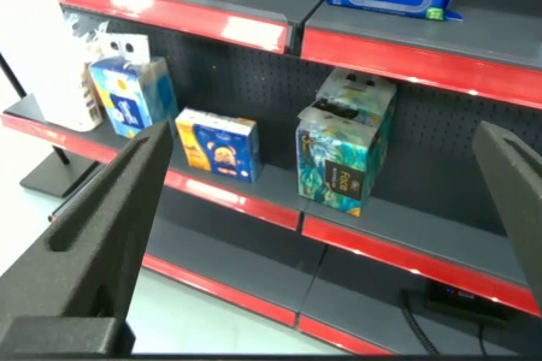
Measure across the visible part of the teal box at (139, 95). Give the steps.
Physical span ≈ 14.2 cm
Endpoints: (105, 104), (172, 87)
Apparent span = sqrt((172 - 105)^2 + (104 - 87)^2) = 69 px
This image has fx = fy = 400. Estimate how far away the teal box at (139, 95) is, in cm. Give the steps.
Depth = focal length * physical span / apparent span = 400 * 14.2 / 69 = 82.3 cm
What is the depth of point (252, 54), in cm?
86.4
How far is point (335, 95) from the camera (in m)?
0.715
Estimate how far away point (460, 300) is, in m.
0.966
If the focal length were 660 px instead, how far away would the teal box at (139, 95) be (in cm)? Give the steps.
Depth = focal length * physical span / apparent span = 660 * 14.2 / 69 = 135.8 cm
